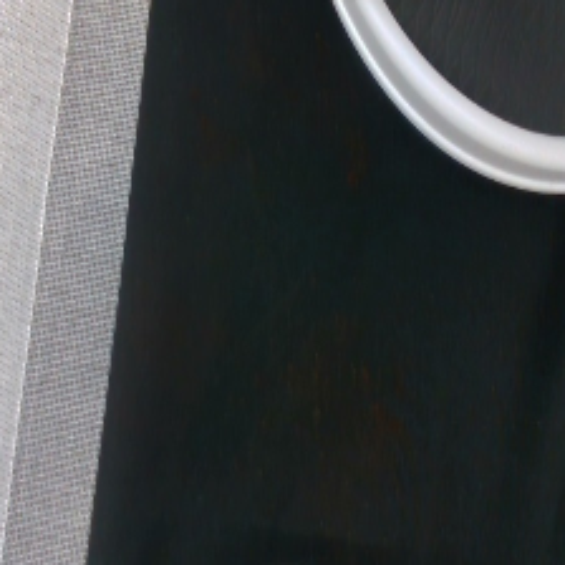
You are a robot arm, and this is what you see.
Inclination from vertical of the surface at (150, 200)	90 degrees
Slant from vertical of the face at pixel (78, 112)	89 degrees
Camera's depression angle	79 degrees
